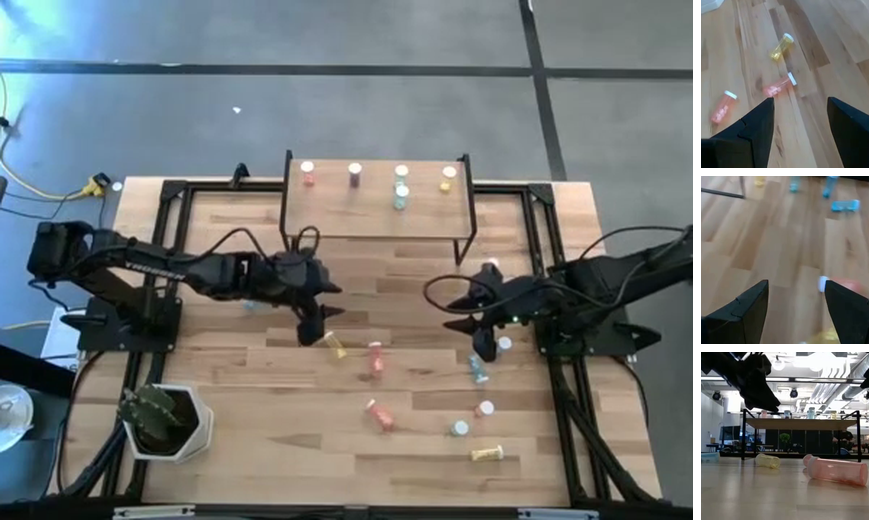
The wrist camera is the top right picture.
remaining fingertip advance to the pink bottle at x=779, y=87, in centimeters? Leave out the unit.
20.9
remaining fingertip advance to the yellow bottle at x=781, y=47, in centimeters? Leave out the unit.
27.7
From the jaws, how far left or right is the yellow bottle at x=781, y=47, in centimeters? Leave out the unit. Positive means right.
-2.6
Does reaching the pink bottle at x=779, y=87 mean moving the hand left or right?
left
